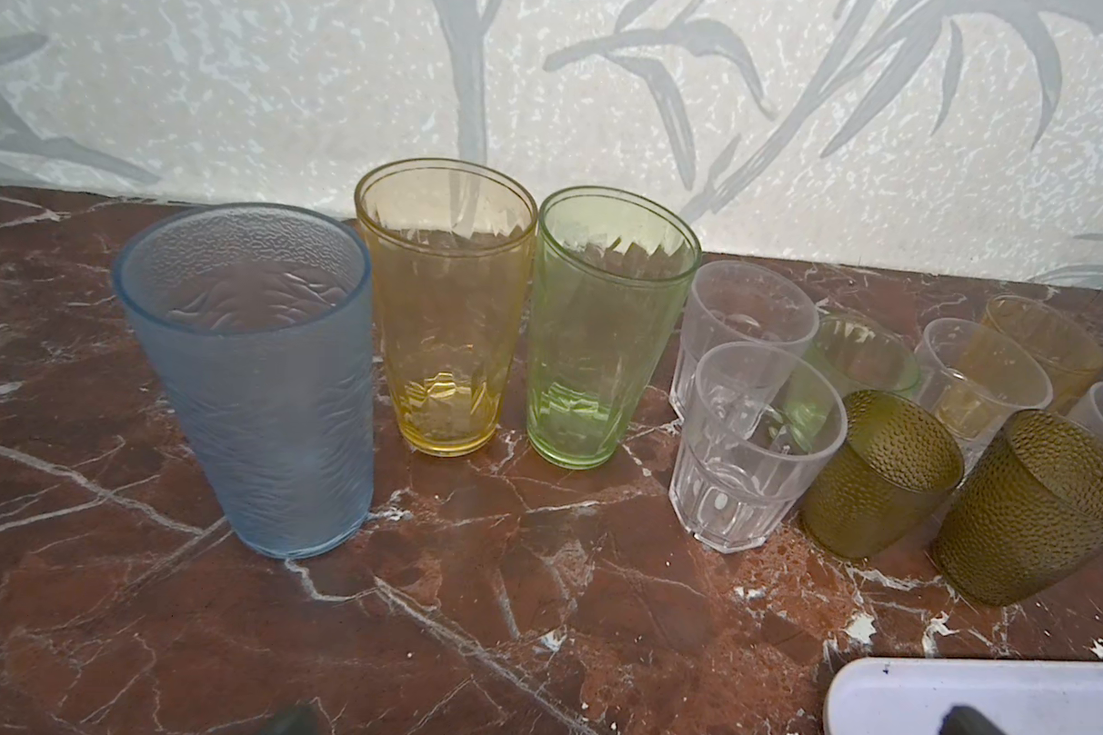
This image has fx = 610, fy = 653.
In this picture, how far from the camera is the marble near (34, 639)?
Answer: 25.5 centimetres
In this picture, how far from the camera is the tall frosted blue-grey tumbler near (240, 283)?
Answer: 26.6 centimetres
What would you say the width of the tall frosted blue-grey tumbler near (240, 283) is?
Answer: 8.0 centimetres
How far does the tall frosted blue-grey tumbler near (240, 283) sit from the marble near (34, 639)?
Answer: 16.2 centimetres
